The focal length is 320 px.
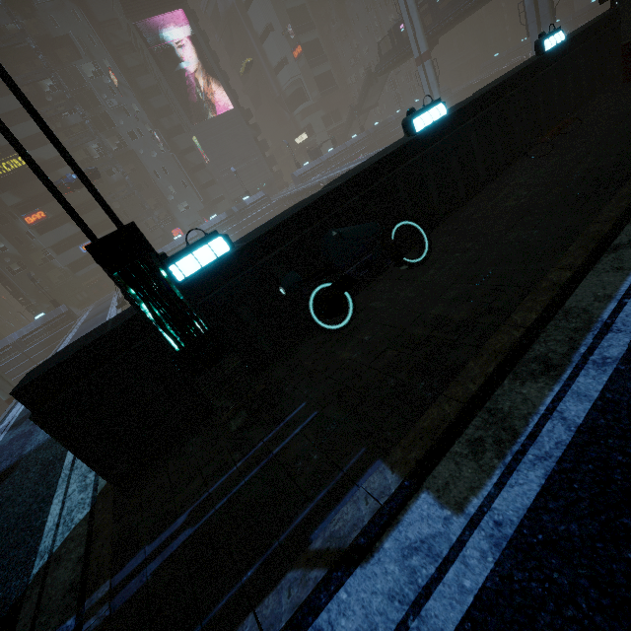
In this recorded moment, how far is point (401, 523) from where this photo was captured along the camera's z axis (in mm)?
2553

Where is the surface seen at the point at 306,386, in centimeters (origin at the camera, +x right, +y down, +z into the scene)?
(-14, 105, 464)

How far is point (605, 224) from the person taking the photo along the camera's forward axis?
4469mm

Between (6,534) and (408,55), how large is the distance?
2424 inches

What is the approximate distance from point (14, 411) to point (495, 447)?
54.0 feet

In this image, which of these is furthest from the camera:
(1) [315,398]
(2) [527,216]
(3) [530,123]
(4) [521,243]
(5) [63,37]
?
(5) [63,37]

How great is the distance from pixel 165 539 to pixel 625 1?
1667 cm

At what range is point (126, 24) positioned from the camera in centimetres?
4581

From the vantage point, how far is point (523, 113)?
8469 mm

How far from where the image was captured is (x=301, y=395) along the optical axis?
4.52m

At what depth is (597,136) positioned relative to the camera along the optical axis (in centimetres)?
743

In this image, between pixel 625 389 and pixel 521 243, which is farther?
pixel 521 243

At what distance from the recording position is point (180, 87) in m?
65.8

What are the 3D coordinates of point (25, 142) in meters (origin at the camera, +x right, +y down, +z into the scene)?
(-37.33, -22.25, 40.56)

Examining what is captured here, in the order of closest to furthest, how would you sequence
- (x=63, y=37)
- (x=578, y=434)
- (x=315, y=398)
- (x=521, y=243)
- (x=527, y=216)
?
(x=578, y=434) → (x=315, y=398) → (x=521, y=243) → (x=527, y=216) → (x=63, y=37)

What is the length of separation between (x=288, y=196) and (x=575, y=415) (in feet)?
156

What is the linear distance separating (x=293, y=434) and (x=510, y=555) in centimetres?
244

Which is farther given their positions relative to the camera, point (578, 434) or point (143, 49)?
point (143, 49)

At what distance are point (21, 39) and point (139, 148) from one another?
15982mm

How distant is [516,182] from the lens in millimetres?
7430

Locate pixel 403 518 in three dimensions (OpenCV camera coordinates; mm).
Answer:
(721, 1654, 2576)

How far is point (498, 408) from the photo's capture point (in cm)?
296

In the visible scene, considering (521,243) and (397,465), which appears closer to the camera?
(397,465)
